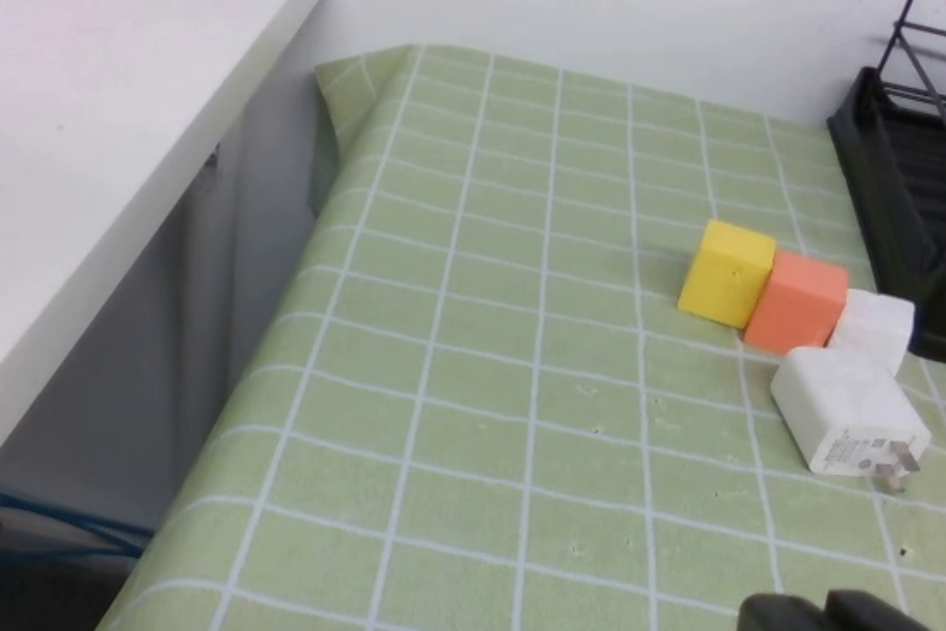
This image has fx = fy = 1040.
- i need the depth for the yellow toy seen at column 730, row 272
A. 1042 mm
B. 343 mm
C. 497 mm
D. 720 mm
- C
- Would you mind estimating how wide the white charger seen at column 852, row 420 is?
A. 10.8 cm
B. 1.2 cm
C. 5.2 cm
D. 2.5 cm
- C
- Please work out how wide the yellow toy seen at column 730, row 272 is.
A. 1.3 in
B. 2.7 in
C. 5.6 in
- A
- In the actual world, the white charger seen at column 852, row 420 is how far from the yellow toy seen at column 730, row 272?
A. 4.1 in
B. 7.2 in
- A
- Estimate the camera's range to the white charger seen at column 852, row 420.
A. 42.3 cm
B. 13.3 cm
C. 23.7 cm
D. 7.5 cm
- A
